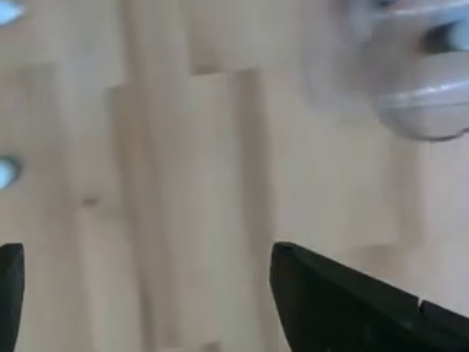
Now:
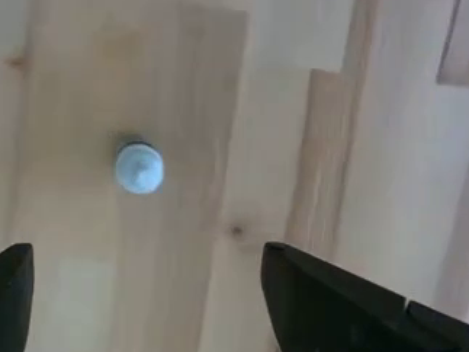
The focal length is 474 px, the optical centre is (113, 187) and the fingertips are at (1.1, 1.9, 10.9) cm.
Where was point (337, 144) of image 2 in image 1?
[138, 131]
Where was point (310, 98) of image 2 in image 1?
[108, 106]
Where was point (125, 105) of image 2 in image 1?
out of view
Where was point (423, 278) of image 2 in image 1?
[231, 212]
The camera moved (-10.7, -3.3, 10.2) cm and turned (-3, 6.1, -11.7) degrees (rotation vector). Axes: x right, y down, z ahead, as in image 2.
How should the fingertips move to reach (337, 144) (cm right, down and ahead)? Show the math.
In image 1: (138, 131)
Lens distortion: small
Without the rotation = (138, 131) rotated by (3, -6.1, 11.7) degrees = (101, 107)
Parallax in x = 101 − 337 = -236 px
Pixels from centre = 101 − 113 = -12 px
Depth = (focal length × move right − pixels from centre × move ahead) / parallax = (474 × (-10.7) − (-12) × 10.2) / (-236) = (-5071.8 − (-122.4)) / (-236) = -4949.4 / (-236) = 21.0 cm
Right of the camera = (x − centre x) × depth / focal length = (337 − 113) × 21.0 / 474 = 9.9 cm
Down from the camera = (y − centre y) × depth / focal length = (144 − 187) × 21.0 / 474 = -1.9 cm
From the fingertips = (right, down, depth) − fingertips = (9.9, -1.9, 21.0) − (1.1, 1.9, 10.9) = (8.8, -3.8, 10.1) cm
Would the fingertips close on that exact spot? no
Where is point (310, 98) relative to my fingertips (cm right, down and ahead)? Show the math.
In image 1: (108, 106)
Lens distortion: small
Without the rotation = (108, 106) rotated by (3, -6.1, 11.7) degrees = (77, 75)
Parallax in x = 77 − 310 = -233 px
Pixels from centre = 77 − 113 = -36 px
Depth = (focal length × move right − pixels from centre × move ahead) / parallax = (474 × (-10.7) − (-36) × 10.2) / (-233) = (-5071.8 − (-367.2)) / (-233) = -4704.6 / (-233) = 20.2 cm
Right of the camera = (x − centre x) × depth / focal length = (310 − 113) × 20.2 / 474 = 8.4 cm
Down from the camera = (y − centre y) × depth / focal length = (98 − 187) × 20.2 / 474 = -3.8 cm
From the fingertips = (right, down, depth) − fingertips = (8.4, -3.8, 20.2) − (1.1, 1.9, 10.9) = (7.3, -5.7, 9.3) cm
Would the fingertips close on that exact spot? no
